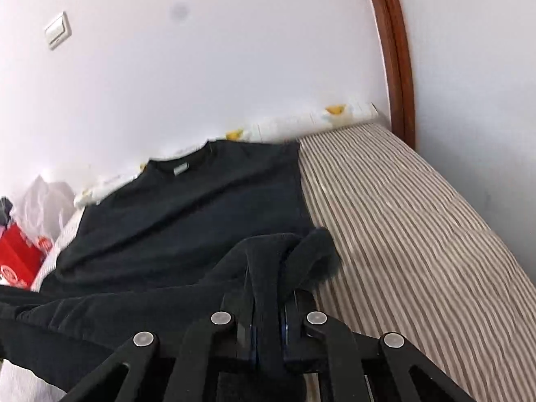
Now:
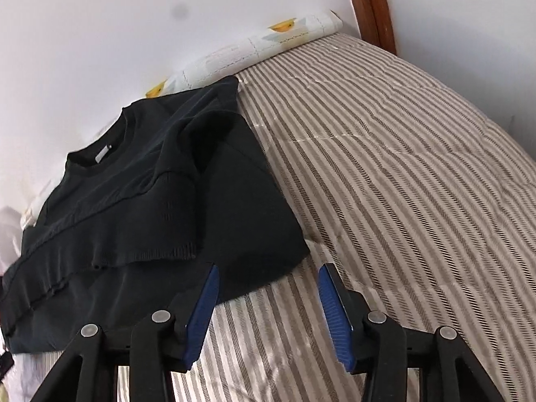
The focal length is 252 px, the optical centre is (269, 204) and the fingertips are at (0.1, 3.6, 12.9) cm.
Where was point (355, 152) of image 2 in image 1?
[367, 203]
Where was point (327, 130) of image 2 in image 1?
[353, 188]
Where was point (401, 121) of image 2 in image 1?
[398, 189]
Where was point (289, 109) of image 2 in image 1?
[331, 171]
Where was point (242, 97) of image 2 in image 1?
[301, 157]
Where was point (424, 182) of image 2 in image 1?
[403, 223]
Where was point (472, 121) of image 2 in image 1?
[445, 195]
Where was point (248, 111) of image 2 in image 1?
[304, 168]
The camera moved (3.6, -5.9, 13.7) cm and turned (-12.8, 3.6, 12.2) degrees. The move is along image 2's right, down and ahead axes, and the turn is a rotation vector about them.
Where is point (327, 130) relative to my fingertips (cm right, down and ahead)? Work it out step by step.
In image 1: (353, 188)
Lens distortion: too large to triangulate
Depth ≈ 21.8 cm
Right of the camera ≈ 5.3 cm
Down from the camera ≈ -6.7 cm
Offset = (right, down, depth) - fingertips = (5.3, -6.7, 21.8) - (0.1, 3.6, 12.9) = (5.2, -10.3, 8.9) cm
Is that point where the fingertips would close? no
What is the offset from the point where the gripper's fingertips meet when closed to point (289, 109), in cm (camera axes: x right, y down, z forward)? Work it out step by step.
In image 1: (331, 171)
Lens distortion: too large to triangulate
Depth ≈ 25.7 cm
Right of the camera ≈ 2.2 cm
Down from the camera ≈ -10.2 cm
Offset = (right, down, depth) - fingertips = (2.2, -10.2, 25.7) - (0.1, 3.6, 12.9) = (2.1, -13.8, 12.8) cm
Is that point where the fingertips would close? no
